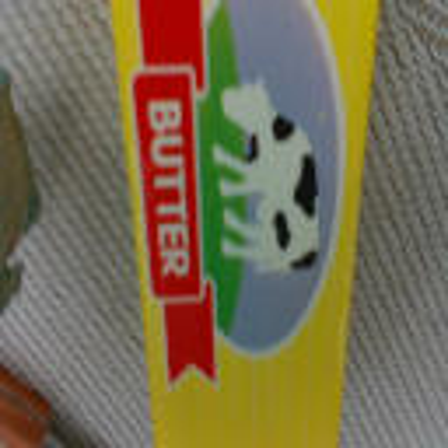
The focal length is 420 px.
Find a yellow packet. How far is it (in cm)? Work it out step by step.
Pixel: (246, 120)
Edges: (134, 224), (355, 224)
Apparent size = 355 − 134 = 221 px
Actual size ≈ 3.2 cm
Depth = focal length × actual size ÷ apparent size = 420 × 3.2 ÷ 221 = 6.1 cm
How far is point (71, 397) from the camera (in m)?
0.098
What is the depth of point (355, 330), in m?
0.091
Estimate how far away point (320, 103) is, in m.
0.056
